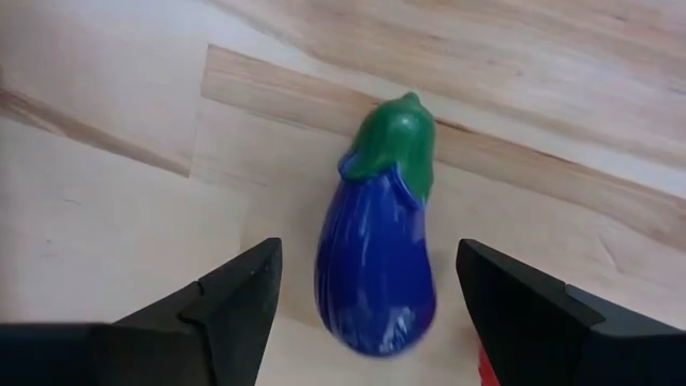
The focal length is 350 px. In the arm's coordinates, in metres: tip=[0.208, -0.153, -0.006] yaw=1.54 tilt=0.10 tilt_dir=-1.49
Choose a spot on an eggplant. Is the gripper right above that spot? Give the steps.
Eggplant: at (375, 291)
Going straight down, the gripper lands at: (378, 256)
Offset right in the image ≈ 0.000 m
Offset up in the image ≈ 0.001 m
Image right, in the arm's axes = (cos(yaw), sin(yaw)) = (cos(1.54), sin(1.54)) = (0.031, 1.000)
Image up, in the arm's axes = (-sin(yaw), cos(yaw)) = (-1.000, 0.031)
Move = offset right × image right + offset up × image up = 0.000 × (0.031, 1.000) + 0.001 × (-1.000, 0.031) = (-0.001, 0.000) m
Target = tip + move = (0.208, -0.153) + (-0.001, 0.000) = (0.207, -0.153) m
Length of the move = √((-0.001)² + 0.000²) = 0.001 m
Lined up (within 0.02 m)? 0.001 < 0.02, so yes
